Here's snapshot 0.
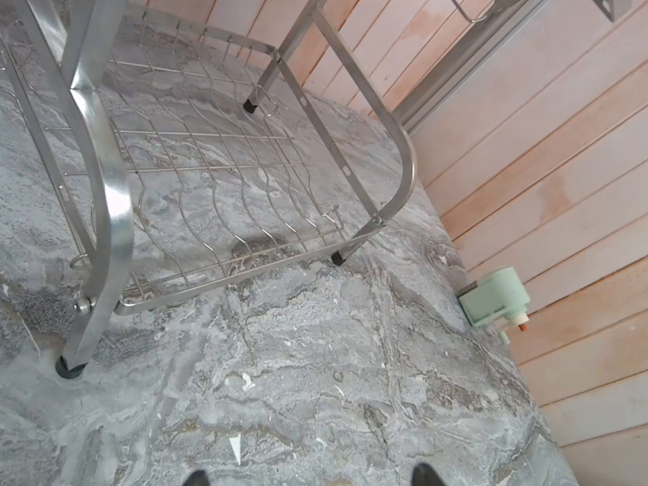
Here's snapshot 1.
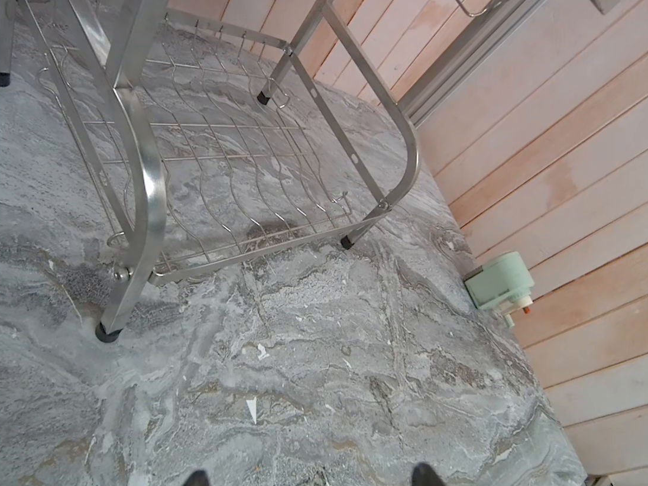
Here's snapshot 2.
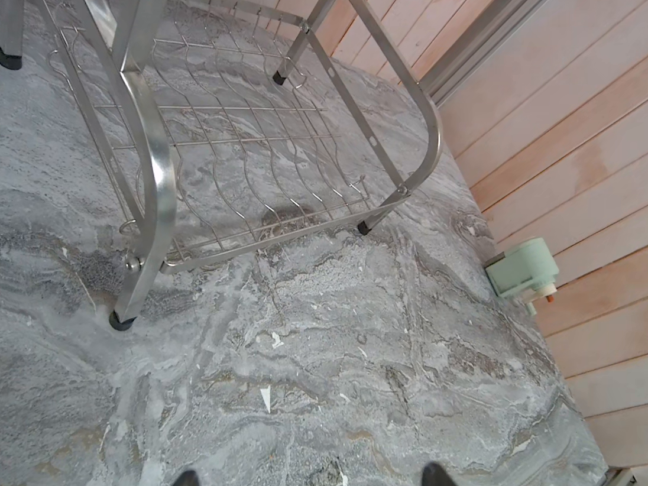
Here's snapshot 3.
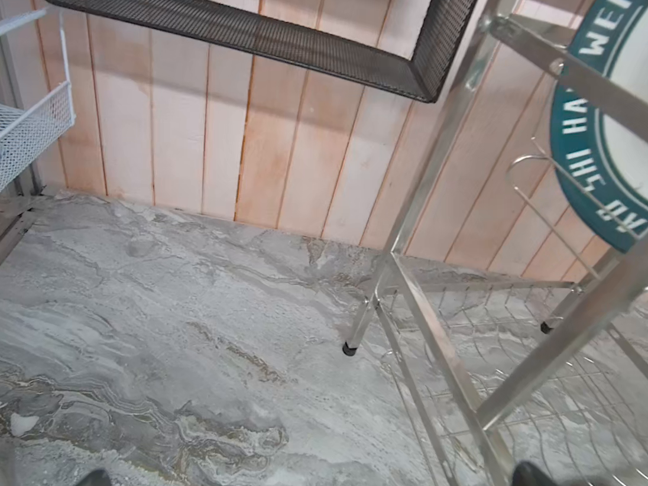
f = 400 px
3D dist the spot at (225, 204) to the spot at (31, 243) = 0.245 meters.
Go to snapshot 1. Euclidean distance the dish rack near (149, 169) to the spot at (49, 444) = 0.171 meters.
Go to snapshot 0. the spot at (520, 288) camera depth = 0.603 meters.
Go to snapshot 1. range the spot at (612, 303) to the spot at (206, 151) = 0.672 meters.
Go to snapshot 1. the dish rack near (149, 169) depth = 0.200 meters.
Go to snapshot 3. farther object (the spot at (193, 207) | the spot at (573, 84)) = The spot at (193, 207).
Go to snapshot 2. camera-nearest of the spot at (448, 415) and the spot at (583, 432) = The spot at (448, 415).
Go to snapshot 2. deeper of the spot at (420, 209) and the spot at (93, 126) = The spot at (420, 209).
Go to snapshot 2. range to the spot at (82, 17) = 0.205 meters.
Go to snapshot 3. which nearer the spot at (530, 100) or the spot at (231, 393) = The spot at (231, 393).
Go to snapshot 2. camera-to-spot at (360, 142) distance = 0.613 meters.
